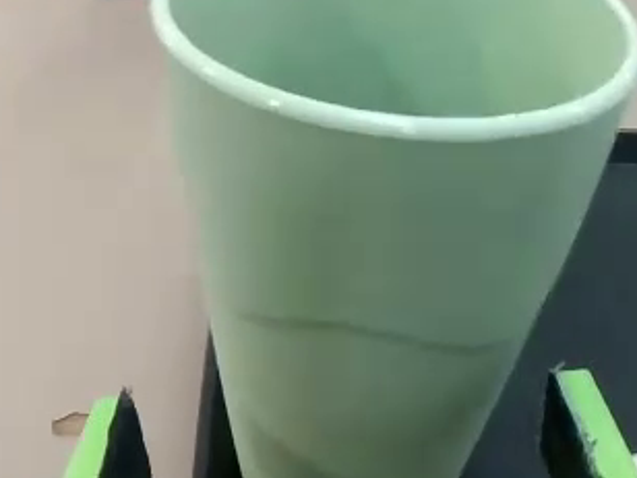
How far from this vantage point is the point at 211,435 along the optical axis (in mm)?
224

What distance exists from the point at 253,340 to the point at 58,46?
0.353 m

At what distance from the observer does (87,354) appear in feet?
0.869

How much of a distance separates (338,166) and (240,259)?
33 millimetres

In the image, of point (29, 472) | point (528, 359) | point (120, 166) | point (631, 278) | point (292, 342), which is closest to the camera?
point (292, 342)

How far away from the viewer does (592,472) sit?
11.1 cm

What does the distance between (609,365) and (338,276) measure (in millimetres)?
186

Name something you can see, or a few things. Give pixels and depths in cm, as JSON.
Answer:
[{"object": "pale green cup", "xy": [391, 270], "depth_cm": 11.3}]

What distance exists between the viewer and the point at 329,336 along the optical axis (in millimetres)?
128

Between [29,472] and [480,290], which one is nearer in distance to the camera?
[480,290]

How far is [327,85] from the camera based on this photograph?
17.7cm

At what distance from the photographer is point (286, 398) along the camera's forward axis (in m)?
0.150

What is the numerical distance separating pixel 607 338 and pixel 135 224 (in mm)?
199

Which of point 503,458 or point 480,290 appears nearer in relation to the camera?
point 480,290

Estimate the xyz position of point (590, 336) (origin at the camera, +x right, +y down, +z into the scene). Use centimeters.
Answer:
(10.3, 3.9, 27.4)

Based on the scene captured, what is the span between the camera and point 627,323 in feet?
0.916

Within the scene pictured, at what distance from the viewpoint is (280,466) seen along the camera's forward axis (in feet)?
0.580

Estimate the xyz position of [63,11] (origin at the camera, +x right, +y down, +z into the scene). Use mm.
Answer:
(-174, -150, 471)
